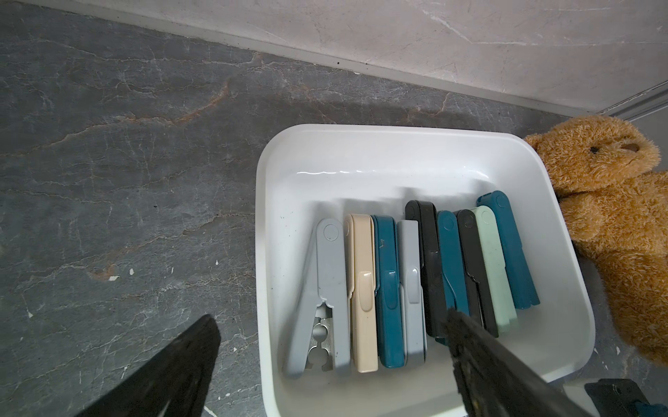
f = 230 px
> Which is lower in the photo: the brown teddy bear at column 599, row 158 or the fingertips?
the fingertips
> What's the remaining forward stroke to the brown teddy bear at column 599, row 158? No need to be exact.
24 centimeters
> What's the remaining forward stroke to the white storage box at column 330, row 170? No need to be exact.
21 centimeters
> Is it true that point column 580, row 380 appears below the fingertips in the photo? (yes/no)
yes
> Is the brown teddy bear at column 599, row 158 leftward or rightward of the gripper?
right
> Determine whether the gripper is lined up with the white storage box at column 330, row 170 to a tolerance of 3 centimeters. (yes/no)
yes
